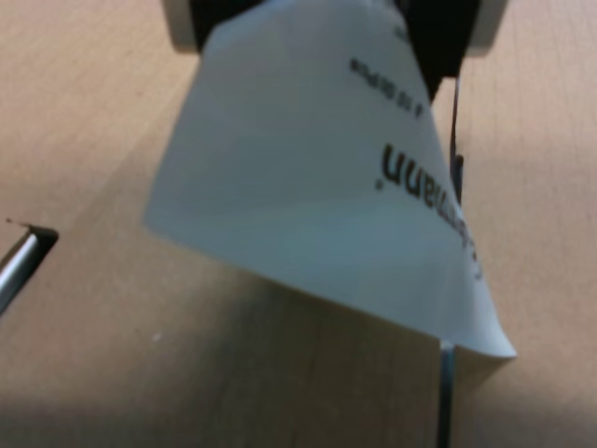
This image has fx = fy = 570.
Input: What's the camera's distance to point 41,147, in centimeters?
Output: 14.1
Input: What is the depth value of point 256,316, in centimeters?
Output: 10.5
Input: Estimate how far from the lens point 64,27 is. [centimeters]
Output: 18.9
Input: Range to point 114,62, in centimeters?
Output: 17.3
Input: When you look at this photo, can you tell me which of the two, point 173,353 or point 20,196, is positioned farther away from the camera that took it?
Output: point 20,196
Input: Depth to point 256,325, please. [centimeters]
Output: 10.3
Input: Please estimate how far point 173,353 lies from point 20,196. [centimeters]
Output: 5.7
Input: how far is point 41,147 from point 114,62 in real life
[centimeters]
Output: 4.5
